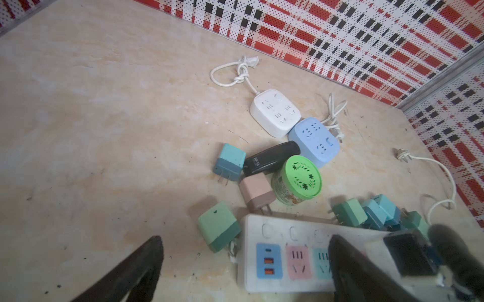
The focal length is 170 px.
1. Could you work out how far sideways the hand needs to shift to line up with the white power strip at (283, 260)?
right: 4.8 cm
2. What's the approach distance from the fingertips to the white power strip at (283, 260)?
7.0 cm
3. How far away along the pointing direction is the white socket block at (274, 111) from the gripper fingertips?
29.2 cm
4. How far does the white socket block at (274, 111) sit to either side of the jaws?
right: 6.6 cm
